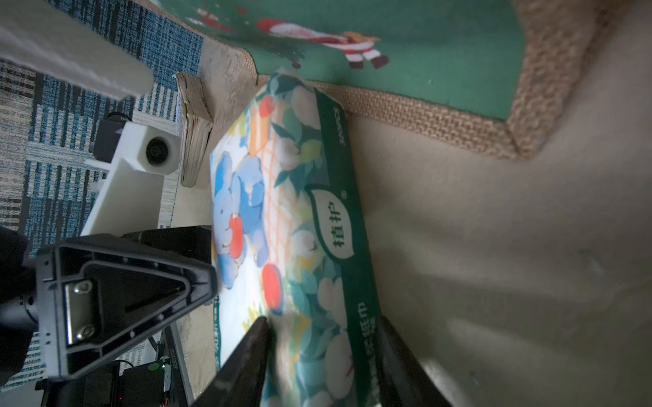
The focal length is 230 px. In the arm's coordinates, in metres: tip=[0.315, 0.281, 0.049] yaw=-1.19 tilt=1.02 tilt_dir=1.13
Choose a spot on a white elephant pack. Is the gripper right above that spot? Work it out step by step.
White elephant pack: at (293, 262)
Where the gripper would land: (323, 332)
Gap right in the image: about -0.002 m
Gap up in the image: about 0.027 m
Image right, in the arm's axes = (cos(yaw), sin(yaw)) = (cos(-1.19), sin(-1.19)) = (0.372, -0.928)
Image up, in the arm's axes = (-sin(yaw), cos(yaw)) = (0.928, 0.372)
Move = gap right * image right + gap up * image up = -0.002 * (0.372, -0.928) + 0.027 * (0.928, 0.372) = (0.024, 0.012) m
Target = tip + move = (0.315, 0.281) + (0.024, 0.012) = (0.339, 0.293) m
Length of the move = sqrt(0.024^2 + 0.012^2) = 0.027 m
Lined up (within 0.02 m)? 0.027 >= 0.02, so no
